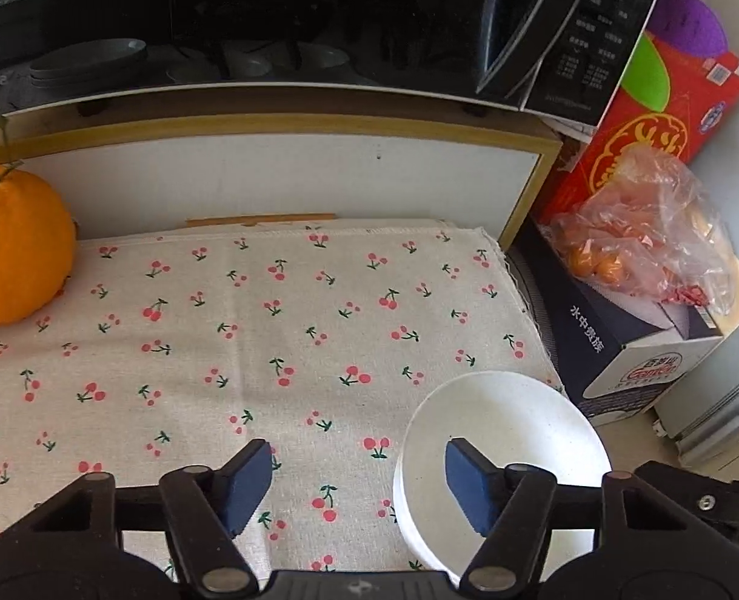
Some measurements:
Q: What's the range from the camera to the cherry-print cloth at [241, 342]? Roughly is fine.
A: 0.26 m
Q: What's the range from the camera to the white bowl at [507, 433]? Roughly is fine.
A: 0.22 m
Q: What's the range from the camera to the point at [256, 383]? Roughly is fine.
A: 0.24 m
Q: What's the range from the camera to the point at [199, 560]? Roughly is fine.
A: 0.06 m
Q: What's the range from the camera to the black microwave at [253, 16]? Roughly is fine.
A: 0.20 m
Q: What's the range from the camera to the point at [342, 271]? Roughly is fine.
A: 0.31 m
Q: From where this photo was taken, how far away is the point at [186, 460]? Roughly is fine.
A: 0.20 m
